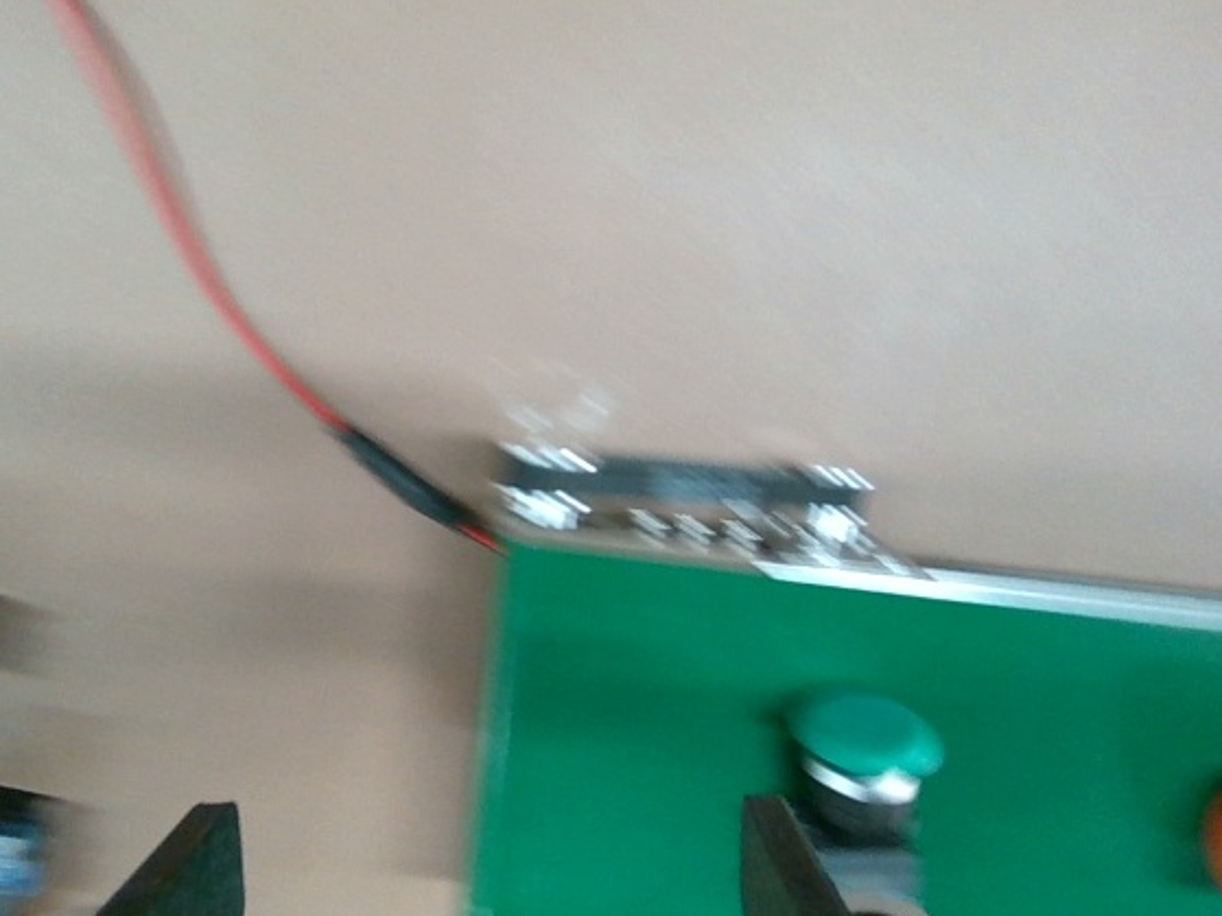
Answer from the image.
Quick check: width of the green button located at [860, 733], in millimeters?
24 mm
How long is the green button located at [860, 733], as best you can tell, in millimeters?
45 mm
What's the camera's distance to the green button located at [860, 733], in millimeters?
261 mm
